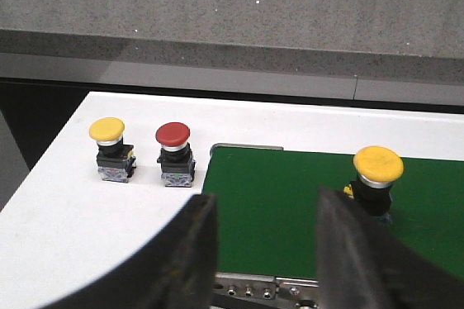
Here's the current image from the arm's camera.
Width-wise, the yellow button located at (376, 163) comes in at 3.9 centimetres.
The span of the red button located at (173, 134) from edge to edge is 3.7 centimetres.
